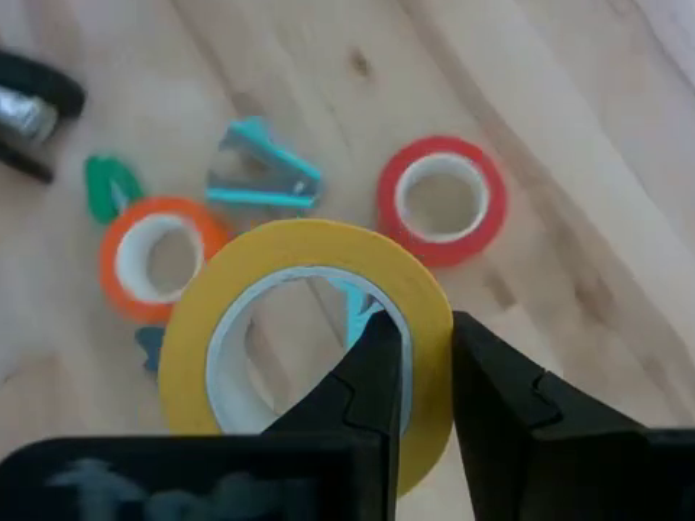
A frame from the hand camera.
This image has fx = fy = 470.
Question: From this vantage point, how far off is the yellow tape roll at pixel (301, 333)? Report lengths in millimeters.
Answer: Around 243 millimeters.

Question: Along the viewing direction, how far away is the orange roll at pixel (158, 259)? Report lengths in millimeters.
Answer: 259 millimeters, roughly.

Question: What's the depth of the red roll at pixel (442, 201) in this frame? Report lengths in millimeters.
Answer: Estimated at 244 millimeters.

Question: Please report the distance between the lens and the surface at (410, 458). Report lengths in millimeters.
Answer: 101 millimeters, roughly.

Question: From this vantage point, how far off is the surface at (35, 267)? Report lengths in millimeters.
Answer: Close to 267 millimeters.

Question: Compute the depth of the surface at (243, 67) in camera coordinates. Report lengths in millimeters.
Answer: I'd estimate 269 millimeters.

